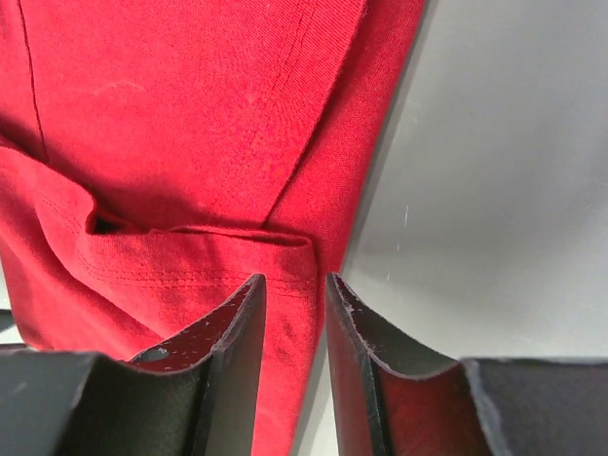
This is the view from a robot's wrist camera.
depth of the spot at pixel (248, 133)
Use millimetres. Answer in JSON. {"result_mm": 147}
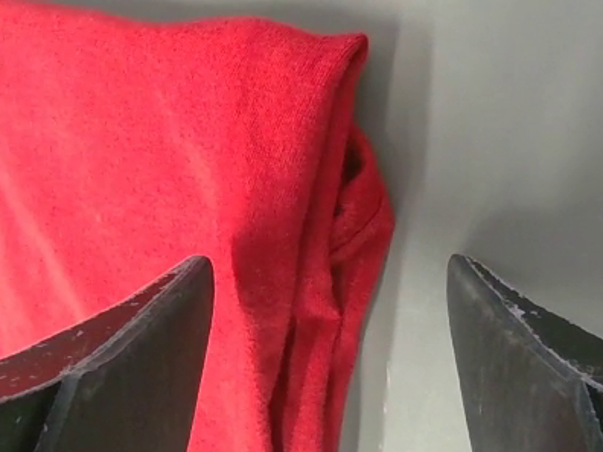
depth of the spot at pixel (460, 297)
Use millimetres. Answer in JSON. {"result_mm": 135}
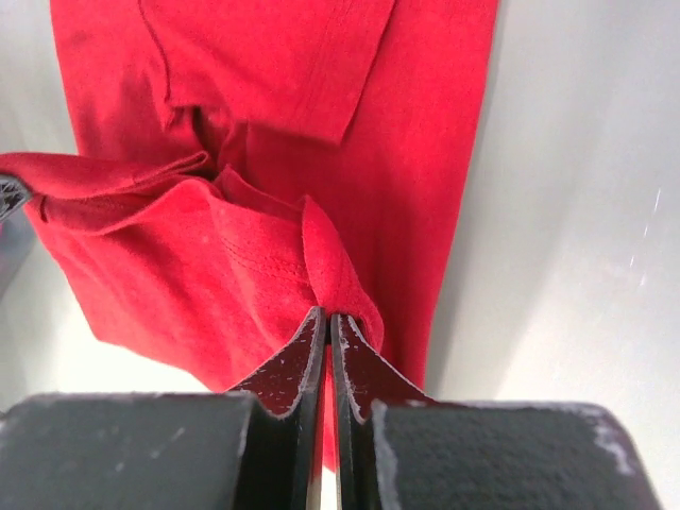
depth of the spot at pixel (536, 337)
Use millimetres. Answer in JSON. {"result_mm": 205}
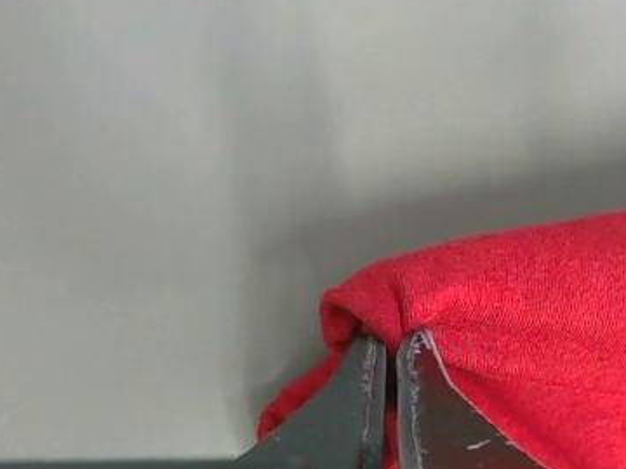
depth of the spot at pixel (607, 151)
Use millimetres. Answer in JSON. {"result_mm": 182}
